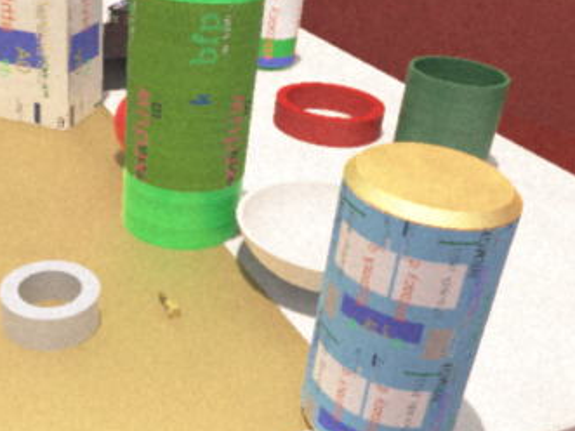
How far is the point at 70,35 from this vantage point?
528mm

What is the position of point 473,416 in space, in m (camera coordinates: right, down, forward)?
(0.083, 0.091, 0.352)

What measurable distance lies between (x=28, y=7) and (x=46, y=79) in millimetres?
56

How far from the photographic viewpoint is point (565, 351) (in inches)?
15.99

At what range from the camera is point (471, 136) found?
1.832ft

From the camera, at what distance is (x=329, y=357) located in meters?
0.302

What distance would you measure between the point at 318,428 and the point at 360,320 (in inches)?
2.49

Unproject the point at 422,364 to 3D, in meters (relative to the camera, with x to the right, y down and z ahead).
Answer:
(0.050, 0.055, 0.284)

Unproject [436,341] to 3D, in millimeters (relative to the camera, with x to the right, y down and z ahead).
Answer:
(54, 46, 280)

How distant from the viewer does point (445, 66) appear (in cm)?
60.3

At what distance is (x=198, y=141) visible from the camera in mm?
402

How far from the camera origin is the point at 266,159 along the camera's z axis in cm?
56.6

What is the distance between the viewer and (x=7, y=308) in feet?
1.099

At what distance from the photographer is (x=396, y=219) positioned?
0.259 m
